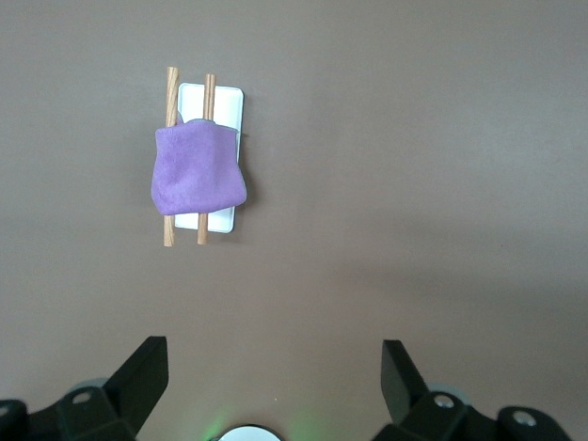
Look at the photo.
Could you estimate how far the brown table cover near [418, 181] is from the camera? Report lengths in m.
0.605
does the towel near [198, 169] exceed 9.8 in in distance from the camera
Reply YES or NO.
YES
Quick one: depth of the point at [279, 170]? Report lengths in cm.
61.6
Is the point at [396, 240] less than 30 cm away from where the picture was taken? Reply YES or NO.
NO
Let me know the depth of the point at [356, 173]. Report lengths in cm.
60.9
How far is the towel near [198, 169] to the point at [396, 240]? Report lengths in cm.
34.5
